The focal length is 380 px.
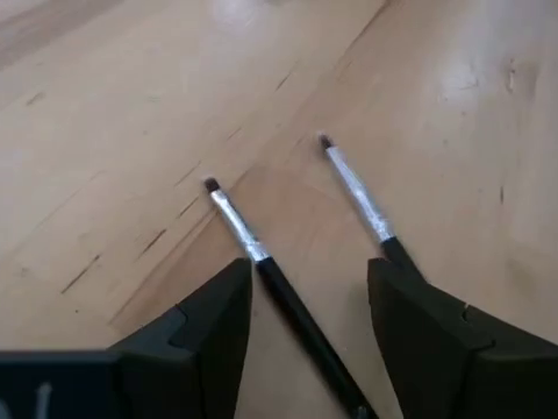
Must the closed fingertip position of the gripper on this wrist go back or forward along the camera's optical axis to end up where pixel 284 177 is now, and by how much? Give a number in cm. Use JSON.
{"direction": "forward", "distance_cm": 2.3}

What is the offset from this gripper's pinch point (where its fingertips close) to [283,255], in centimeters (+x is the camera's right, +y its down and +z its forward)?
(-0.8, -0.6, 0.5)

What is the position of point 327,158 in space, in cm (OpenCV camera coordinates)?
(1.8, -1.9, 14.0)

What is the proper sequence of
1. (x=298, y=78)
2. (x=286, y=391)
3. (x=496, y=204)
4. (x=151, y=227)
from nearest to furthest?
(x=286, y=391) → (x=151, y=227) → (x=496, y=204) → (x=298, y=78)

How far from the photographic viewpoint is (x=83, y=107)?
139 mm

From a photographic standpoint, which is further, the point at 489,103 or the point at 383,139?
the point at 489,103

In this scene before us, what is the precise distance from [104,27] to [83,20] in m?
0.011

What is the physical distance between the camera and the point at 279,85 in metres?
0.160

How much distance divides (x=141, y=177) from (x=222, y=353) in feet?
0.242

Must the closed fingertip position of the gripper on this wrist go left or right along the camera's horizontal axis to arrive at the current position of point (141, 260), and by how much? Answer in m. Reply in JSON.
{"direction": "left", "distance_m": 0.049}

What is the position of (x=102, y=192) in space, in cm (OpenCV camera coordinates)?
(-5.6, -0.5, 11.9)

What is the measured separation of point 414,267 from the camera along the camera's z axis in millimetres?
117

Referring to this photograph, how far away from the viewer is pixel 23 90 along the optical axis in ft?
0.461

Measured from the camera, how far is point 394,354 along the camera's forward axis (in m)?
0.087

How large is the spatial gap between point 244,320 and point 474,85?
0.159 meters

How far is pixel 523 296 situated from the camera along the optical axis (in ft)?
0.384

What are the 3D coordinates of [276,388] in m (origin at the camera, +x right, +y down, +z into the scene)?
(-0.001, 0.045, 0.093)

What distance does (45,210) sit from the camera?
0.372ft

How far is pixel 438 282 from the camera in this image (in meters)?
0.116

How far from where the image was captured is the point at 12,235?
0.107 meters

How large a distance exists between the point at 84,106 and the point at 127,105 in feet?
0.050

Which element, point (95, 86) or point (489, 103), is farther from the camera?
point (489, 103)

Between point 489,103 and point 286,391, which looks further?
point 489,103

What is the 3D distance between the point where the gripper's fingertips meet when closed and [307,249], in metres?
0.011

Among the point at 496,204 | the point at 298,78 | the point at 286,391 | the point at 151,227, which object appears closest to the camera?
the point at 286,391

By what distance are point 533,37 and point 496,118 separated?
0.280ft
